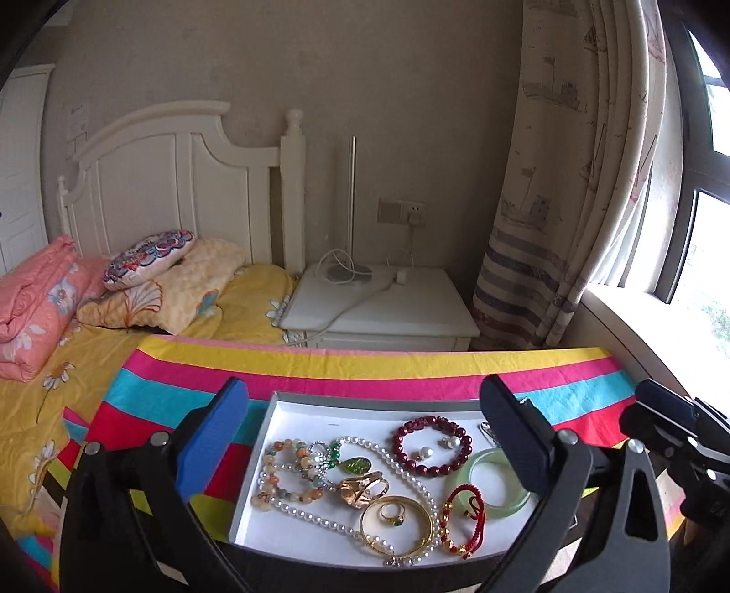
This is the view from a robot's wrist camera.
depth check: pixel x=274, y=249 beyond pixel x=331, y=288? (yes/no) Answer: Yes
depth check: pixel x=241, y=231 beyond pixel x=473, y=103? (yes/no) Answer: Yes
depth check: pixel x=424, y=194 beyond pixel x=331, y=460? (yes/no) Answer: Yes
